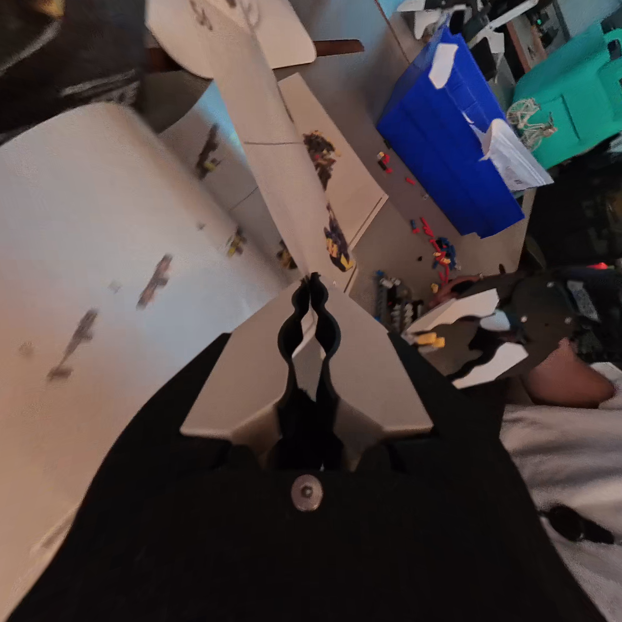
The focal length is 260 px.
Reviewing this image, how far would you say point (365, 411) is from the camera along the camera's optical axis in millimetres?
69

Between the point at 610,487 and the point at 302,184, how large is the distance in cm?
48.7

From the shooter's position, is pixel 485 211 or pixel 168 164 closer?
pixel 168 164

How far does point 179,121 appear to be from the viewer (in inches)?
8.77

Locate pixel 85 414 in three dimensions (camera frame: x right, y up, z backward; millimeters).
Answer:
(-130, -60, -151)

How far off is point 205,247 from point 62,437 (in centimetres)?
13.4

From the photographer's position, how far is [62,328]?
149 mm

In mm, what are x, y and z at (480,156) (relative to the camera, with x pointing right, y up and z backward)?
(249, 227, -384)

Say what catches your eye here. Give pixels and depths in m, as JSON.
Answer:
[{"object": "instruction-booklet page", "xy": [269, 161], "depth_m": 0.141}]

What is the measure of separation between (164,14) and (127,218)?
0.225 metres

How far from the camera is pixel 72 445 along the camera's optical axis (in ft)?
0.479

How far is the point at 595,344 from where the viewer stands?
0.242 m

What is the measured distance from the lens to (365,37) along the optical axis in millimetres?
455

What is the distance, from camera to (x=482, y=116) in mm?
500

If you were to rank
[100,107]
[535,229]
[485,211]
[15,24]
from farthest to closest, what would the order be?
[535,229], [485,211], [100,107], [15,24]

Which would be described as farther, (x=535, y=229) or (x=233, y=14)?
(x=535, y=229)

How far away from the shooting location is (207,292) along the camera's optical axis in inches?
6.82

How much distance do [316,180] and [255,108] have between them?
54 mm
